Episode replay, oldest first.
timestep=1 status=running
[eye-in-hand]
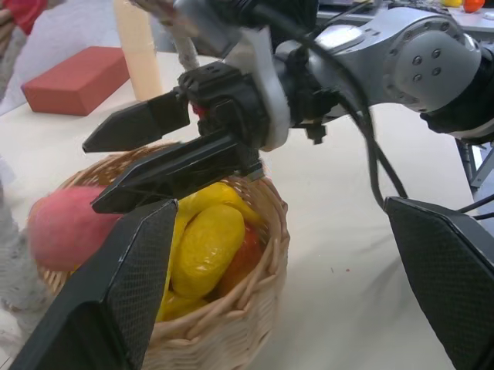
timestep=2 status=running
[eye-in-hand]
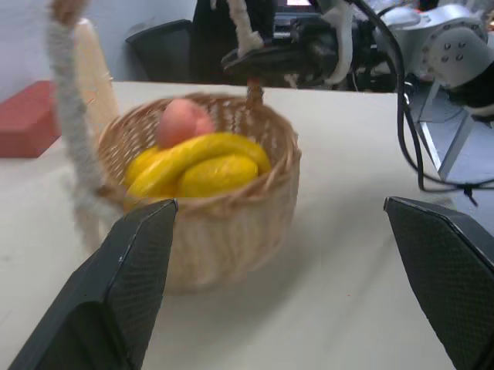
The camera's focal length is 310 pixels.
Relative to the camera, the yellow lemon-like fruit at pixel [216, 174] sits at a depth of 26.5 cm.
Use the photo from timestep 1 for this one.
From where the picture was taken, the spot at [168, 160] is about 13.7 cm away.
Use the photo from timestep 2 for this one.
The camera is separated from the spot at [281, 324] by 25.7 cm.
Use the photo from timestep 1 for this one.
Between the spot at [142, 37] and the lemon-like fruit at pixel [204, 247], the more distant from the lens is the spot at [142, 37].
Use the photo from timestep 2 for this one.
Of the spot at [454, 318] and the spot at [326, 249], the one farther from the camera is the spot at [326, 249].
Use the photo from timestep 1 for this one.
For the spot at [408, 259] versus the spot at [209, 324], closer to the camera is the spot at [408, 259].
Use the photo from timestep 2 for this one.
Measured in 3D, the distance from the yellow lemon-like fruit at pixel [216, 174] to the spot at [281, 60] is 11.7 cm.
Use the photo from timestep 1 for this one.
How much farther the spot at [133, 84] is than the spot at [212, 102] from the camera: 44.6 cm.
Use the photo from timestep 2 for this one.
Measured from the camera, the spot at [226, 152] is 28.4 cm away.
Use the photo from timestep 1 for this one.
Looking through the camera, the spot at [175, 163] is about 13.5 cm away.
